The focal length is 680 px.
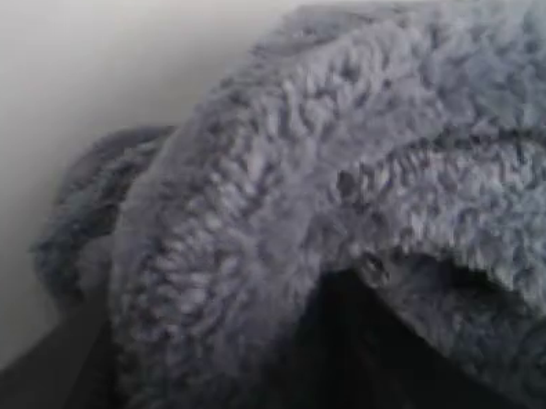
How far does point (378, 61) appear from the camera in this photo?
9.3 cm

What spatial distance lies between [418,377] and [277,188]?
2.9 centimetres

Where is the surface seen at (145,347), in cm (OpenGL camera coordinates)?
(-1.7, -1.9, -8.9)

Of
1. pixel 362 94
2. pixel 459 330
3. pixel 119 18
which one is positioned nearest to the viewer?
pixel 362 94

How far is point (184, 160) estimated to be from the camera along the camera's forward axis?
92mm

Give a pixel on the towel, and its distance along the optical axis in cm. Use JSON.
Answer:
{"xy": [447, 125], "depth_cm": 9.8}

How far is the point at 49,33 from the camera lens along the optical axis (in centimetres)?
15.3

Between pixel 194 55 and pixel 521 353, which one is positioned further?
pixel 194 55

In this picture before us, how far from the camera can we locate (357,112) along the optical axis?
0.09m

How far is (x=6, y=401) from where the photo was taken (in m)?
0.07

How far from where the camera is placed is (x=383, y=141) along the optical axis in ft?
0.32

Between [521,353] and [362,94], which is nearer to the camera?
[362,94]

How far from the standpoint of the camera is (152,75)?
158 millimetres

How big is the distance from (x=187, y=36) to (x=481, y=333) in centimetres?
9.1

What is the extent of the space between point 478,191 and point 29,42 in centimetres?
10.6

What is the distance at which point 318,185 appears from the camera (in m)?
0.10

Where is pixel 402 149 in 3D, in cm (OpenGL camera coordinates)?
(1.9, 0.8, -10.2)
